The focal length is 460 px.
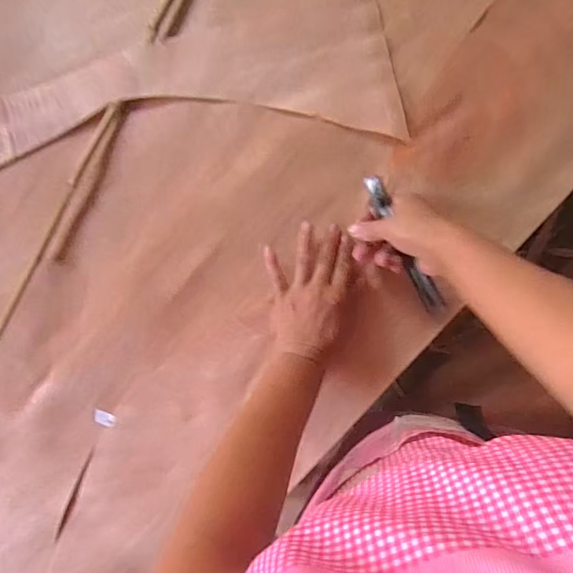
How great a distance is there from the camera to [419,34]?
52.3cm

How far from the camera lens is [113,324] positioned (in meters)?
0.535

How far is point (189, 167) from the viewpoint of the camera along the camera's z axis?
54.1 cm

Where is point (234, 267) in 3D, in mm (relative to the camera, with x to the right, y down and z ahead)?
(-54, -17, 523)

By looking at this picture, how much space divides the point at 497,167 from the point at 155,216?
0.383m

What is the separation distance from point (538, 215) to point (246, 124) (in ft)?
1.113

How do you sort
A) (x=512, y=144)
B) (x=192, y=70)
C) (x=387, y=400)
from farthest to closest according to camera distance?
(x=387, y=400), (x=192, y=70), (x=512, y=144)

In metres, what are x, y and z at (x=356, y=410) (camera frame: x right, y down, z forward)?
(0.080, 0.142, 0.501)

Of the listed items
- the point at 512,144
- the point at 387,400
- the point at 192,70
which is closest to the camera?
the point at 512,144

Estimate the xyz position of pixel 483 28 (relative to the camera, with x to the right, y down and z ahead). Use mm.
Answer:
(218, -278, 515)

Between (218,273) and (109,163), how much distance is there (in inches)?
7.03

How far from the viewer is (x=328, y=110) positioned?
52.3cm

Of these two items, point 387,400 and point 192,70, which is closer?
point 192,70

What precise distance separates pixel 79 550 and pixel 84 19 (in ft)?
1.981

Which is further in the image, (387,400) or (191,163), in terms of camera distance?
(387,400)

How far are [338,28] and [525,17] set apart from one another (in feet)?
0.670

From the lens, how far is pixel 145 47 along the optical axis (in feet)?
1.876

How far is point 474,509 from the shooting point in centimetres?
21.8

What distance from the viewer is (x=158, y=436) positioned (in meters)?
0.510

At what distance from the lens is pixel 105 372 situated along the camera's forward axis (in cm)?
53.0

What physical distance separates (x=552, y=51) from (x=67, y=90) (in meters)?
0.546

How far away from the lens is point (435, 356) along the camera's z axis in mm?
1229
